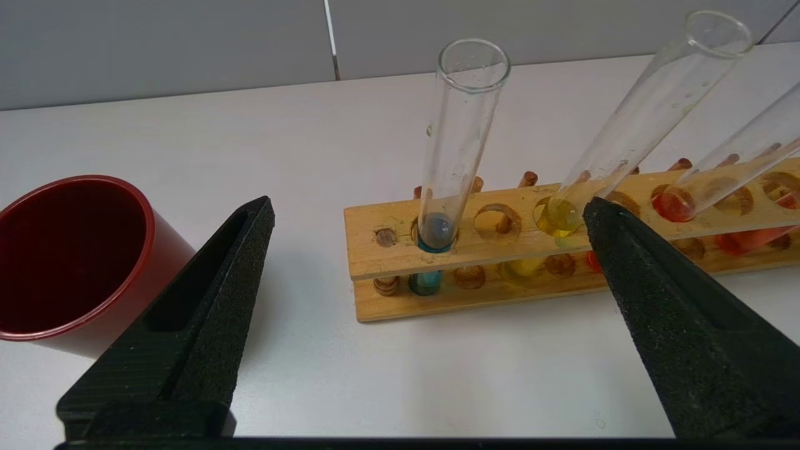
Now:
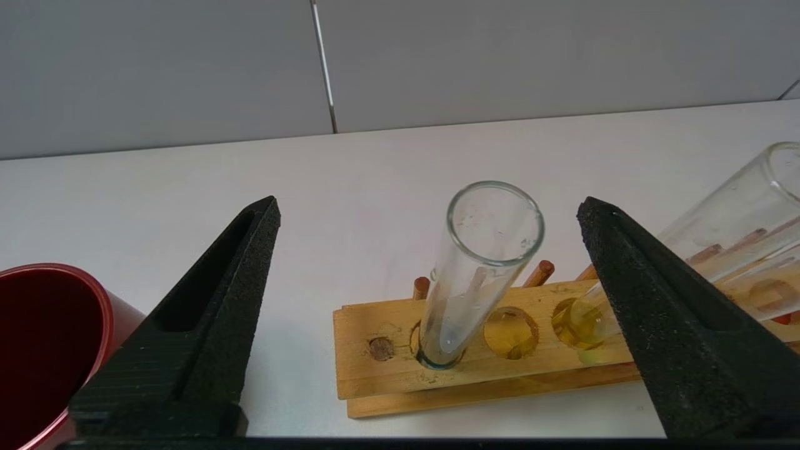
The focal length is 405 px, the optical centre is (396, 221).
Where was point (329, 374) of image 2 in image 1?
[339, 288]
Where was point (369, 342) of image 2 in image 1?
[375, 233]
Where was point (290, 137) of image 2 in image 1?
[296, 85]
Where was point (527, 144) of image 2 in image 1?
[519, 87]
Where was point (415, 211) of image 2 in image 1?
[414, 148]
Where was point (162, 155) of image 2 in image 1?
[175, 103]
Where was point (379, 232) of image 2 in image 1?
[381, 167]
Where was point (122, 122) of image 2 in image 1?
[138, 71]
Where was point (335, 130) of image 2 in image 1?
[337, 77]
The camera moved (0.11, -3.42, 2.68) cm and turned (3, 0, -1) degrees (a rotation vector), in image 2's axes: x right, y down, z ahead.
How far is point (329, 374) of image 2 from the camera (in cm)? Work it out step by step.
In image 1: (339, 288)
Lens distortion: small
Corrected for the turn = (339, 288) rotated by (-3, 0, 1) degrees = (337, 309)
Disparity in y = 309 - 374 = -65 px
Pixels from centre = 309 - 221 = 88 px
Depth = (focal length * move down - pixels from centre * move ahead) / disparity = (405 * (-3.42) - 88 * 2.68) / (-65) = (-1385.1 - 235.84) / (-65) = -1620.94 / (-65) = 24.9 cm
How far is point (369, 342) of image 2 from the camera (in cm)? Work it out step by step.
In image 1: (375, 233)
Lens distortion: small
Corrected for the turn = (375, 233) rotated by (-3, 0, 1) degrees = (375, 254)
Disparity in y = 254 - 342 = -88 px
Pixels from centre = 254 - 221 = 33 px
Depth = (focal length * move down - pixels from centre * move ahead) / disparity = (405 * (-3.42) - 33 * 2.68) / (-88) = (-1385.1 - 88.44) / (-88) = -1473.54 / (-88) = 16.7 cm
